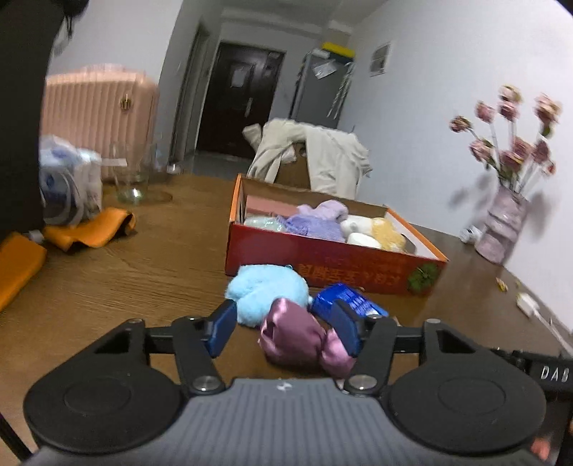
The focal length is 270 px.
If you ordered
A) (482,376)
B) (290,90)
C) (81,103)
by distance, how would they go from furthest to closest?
1. (290,90)
2. (81,103)
3. (482,376)

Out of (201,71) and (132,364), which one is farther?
(201,71)

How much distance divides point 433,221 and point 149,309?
1.25 meters

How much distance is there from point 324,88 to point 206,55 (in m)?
2.15

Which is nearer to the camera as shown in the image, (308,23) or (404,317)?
(404,317)

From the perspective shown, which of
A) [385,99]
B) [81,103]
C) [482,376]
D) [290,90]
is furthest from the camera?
[290,90]

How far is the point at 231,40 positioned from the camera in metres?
3.60

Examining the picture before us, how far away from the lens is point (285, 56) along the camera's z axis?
3.83m

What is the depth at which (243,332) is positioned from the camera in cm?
24.5

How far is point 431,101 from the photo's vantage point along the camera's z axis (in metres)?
1.21

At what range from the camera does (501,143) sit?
73.2 centimetres

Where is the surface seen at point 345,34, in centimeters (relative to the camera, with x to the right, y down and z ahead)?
(80.8, -280.1, 281.5)

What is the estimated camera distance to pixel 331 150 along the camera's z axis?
116.2cm

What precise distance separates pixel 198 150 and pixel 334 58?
2893 mm

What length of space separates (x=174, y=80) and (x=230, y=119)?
1.80 metres

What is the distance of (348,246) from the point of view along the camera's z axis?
1.038ft

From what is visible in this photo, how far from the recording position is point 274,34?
361.5 cm

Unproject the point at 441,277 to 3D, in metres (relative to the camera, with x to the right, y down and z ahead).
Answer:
(0.312, 0.077, 0.472)

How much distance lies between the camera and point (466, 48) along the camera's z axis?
0.86 metres

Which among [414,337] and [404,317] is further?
[404,317]

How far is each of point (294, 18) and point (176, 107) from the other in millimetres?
2457

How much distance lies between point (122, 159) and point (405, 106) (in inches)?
66.97

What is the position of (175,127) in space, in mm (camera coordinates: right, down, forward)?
(-1524, -1542, 3234)
